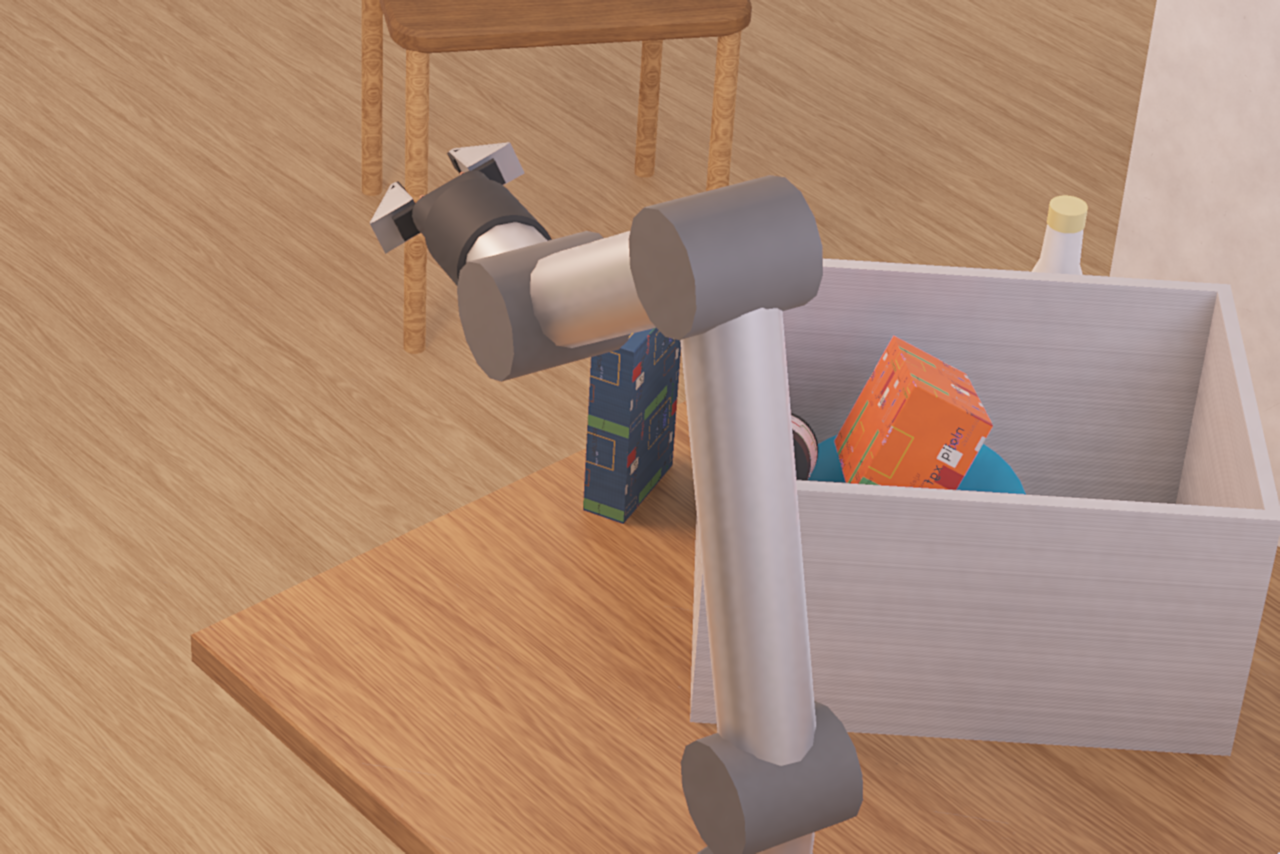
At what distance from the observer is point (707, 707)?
224.2 centimetres

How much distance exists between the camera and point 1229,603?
2168 mm

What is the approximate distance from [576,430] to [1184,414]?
140.1cm

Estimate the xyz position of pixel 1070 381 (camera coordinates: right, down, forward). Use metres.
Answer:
(0.340, -0.036, 2.411)

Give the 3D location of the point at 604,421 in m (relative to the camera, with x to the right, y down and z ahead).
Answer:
(-0.028, -0.004, 2.390)

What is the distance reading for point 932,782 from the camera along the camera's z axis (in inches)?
87.07

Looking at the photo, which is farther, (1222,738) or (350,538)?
(350,538)

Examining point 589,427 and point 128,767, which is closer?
point 589,427

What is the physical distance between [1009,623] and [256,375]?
1778mm

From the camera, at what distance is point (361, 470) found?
143.37 inches

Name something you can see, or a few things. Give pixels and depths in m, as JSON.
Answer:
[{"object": "box", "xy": [630, 423], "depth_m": 2.381}]

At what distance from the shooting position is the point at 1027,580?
2162 millimetres

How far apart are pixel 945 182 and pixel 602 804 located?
7.253ft

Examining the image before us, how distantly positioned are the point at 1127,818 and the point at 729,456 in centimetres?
49.6

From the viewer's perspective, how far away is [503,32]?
11.789 feet

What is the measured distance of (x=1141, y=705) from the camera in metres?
2.227

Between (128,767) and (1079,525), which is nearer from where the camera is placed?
(1079,525)

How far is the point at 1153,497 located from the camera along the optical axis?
2476mm
